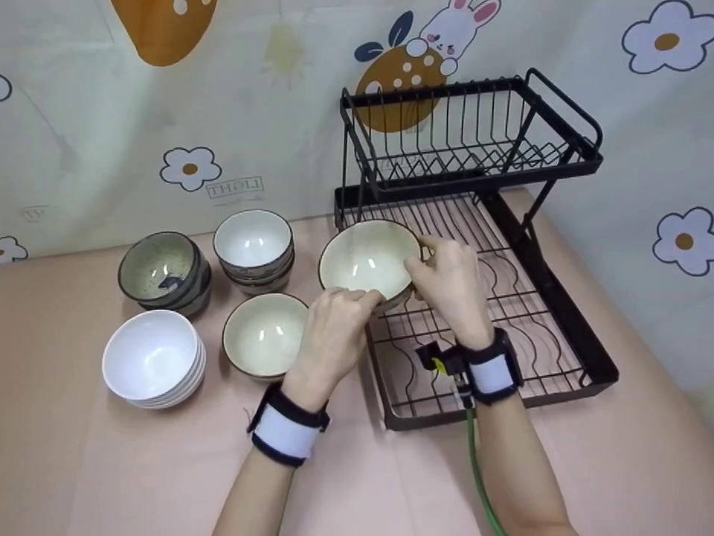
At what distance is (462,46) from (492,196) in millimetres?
267

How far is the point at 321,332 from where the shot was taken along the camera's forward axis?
38.6cm

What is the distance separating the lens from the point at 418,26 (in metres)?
0.486

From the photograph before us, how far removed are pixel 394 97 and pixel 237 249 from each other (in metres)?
0.314

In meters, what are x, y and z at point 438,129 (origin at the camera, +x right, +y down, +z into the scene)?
(0.138, -0.237, 0.679)

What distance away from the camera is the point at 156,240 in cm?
55.8

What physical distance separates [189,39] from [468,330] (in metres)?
0.411

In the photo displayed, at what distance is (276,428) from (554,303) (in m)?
0.439

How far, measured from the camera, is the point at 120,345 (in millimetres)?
454

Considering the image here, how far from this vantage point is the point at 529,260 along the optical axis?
2.053 feet

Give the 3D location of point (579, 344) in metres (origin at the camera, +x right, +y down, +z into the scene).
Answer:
(0.299, 0.103, 0.554)

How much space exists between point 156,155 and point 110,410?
35.3 cm

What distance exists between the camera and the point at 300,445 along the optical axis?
0.363 metres

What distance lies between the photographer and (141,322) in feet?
1.547

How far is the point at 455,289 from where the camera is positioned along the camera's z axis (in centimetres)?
39.0

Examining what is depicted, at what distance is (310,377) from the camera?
0.373m

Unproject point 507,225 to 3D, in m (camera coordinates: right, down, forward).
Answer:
(0.250, -0.071, 0.672)

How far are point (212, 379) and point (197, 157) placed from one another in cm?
32.1
